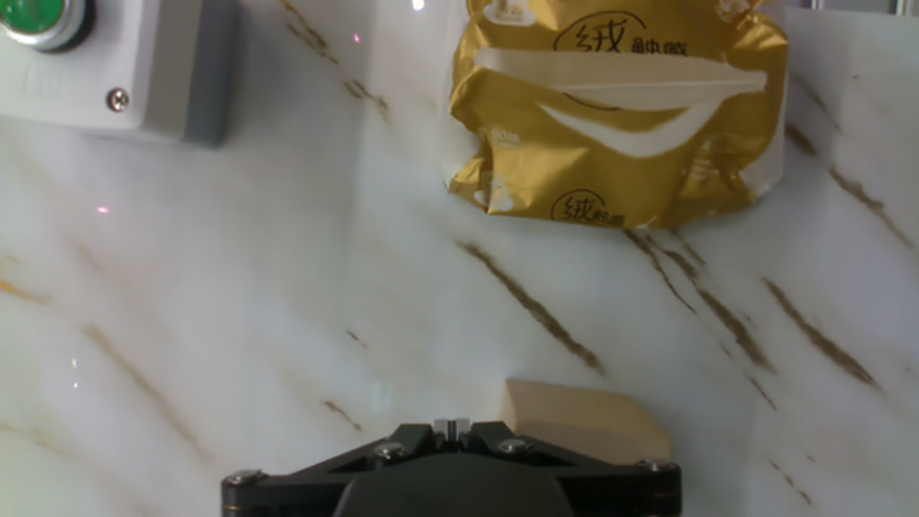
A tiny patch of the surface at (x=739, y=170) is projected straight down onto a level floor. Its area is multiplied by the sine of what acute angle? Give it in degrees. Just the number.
59
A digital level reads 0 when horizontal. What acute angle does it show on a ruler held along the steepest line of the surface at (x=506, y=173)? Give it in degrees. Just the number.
21
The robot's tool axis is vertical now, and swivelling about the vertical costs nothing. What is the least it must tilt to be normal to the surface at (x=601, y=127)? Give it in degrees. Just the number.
52
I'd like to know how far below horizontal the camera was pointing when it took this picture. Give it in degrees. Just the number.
87
